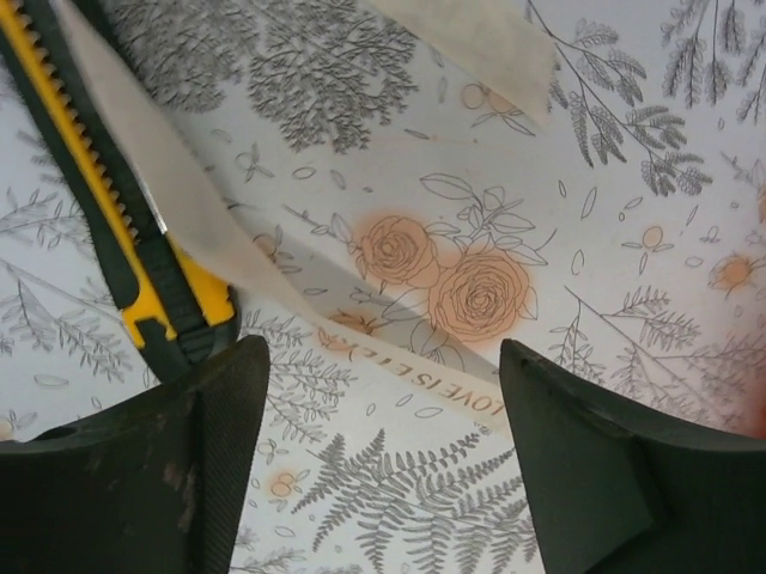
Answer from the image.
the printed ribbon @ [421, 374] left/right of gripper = Right
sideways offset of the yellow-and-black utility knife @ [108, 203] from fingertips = 8.6 centimeters left
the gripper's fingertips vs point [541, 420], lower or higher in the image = Higher
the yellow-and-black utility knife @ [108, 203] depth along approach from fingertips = 3.0 centimeters
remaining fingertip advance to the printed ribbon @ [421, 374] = 2.1 centimeters
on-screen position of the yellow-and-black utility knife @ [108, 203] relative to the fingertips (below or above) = Above
